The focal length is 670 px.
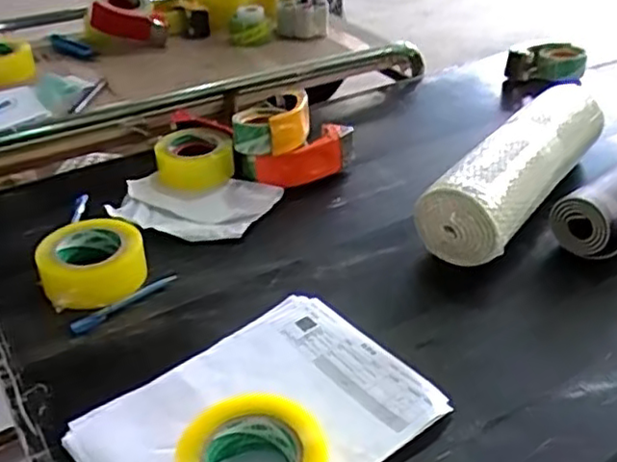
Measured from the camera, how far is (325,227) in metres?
0.921

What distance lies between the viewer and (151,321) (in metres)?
0.771

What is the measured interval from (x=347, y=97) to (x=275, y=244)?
52.9 cm

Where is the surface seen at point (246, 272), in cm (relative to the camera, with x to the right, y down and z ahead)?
(-7.7, 5.2, 84.3)

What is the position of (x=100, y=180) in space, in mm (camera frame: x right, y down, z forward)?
(-324, -79, 1050)

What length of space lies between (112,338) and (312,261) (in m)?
0.263

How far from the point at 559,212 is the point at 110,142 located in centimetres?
71.3

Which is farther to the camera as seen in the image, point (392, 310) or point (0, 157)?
point (0, 157)

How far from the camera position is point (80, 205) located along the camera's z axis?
37.84 inches

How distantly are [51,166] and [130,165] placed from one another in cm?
14.5

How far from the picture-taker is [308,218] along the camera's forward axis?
0.949 m

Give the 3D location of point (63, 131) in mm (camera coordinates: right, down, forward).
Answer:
(-393, -159, 1075)

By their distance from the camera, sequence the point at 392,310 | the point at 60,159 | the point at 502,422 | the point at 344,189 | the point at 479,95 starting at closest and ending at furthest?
the point at 502,422 < the point at 392,310 < the point at 344,189 < the point at 60,159 < the point at 479,95

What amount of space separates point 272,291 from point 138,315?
16.0 centimetres

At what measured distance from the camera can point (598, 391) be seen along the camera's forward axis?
683mm

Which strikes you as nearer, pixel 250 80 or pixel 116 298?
pixel 116 298

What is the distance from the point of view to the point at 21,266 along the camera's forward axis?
2.885 feet

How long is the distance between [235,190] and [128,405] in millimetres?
413

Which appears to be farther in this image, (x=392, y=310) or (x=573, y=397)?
(x=392, y=310)

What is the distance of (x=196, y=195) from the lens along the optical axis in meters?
0.998

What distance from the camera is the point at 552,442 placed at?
63.1 centimetres

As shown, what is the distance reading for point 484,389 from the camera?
2.248 ft

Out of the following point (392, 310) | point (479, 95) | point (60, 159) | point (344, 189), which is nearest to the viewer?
point (392, 310)
